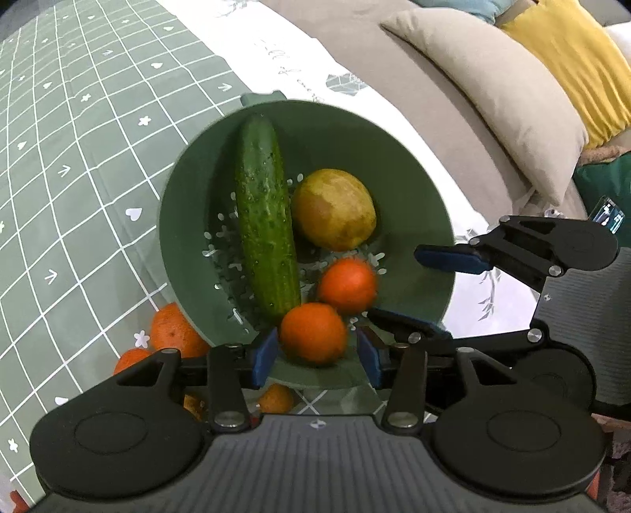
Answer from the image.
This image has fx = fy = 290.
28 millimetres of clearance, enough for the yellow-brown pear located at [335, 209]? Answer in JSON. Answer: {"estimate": false}
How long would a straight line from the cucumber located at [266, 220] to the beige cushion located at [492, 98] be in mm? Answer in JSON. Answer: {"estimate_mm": 415}
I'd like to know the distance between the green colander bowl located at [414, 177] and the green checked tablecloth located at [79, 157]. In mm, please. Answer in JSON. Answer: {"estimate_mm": 314}
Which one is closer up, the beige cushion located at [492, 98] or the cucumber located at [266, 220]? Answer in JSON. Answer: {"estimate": "cucumber"}
